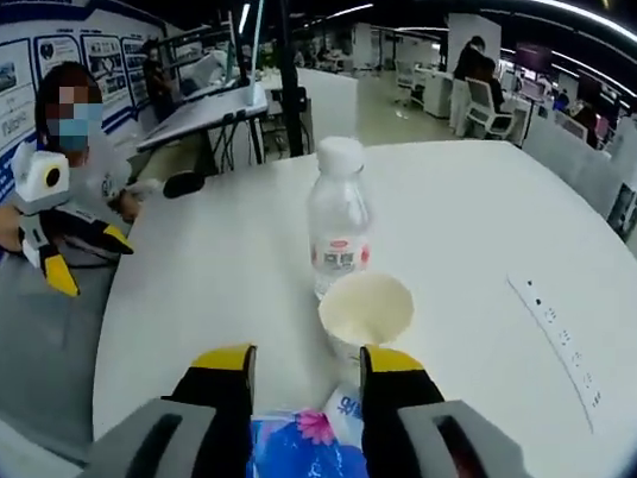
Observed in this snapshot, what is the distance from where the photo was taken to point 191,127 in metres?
0.39

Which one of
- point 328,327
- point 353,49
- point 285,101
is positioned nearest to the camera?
point 328,327

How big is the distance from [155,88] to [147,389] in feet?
13.54

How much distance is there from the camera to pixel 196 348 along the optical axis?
23.3 centimetres

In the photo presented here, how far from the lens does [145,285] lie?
11.60 inches

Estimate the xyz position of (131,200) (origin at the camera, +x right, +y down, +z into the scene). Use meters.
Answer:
(-0.654, -0.136, 0.691)

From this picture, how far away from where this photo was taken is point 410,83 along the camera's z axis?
3.73m

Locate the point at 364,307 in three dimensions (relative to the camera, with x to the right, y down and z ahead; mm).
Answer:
(41, 60, 214)

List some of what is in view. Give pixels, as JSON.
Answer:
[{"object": "packet", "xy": [300, 473]}]

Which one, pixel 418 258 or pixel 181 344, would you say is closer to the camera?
pixel 181 344

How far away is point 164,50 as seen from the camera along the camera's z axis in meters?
2.85

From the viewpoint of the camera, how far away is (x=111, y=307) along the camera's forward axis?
0.26 m

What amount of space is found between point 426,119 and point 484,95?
4.879 ft

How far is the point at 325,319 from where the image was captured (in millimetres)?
177

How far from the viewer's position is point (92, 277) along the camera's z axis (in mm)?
267

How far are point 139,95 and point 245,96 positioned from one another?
3.45m

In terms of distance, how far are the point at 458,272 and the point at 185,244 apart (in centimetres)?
40.3

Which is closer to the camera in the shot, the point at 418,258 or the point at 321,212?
the point at 321,212
